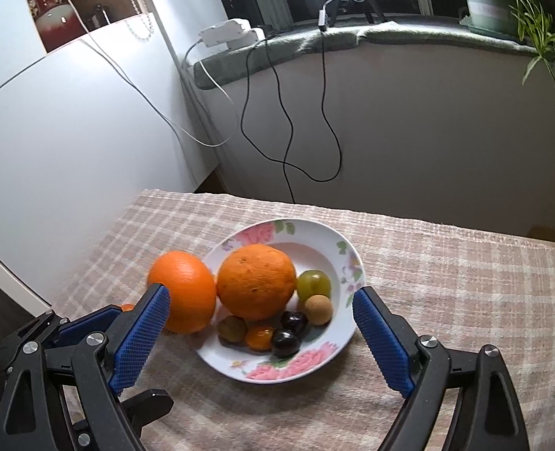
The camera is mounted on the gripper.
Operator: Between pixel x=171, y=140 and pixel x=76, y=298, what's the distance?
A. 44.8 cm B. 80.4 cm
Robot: A.
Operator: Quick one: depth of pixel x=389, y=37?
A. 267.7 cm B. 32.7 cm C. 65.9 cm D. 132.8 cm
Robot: B.
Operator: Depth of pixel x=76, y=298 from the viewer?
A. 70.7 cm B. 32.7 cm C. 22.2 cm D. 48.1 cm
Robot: B.
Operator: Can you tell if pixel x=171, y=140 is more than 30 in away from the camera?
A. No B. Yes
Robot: A.
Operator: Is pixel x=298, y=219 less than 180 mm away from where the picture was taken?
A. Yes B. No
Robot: B.
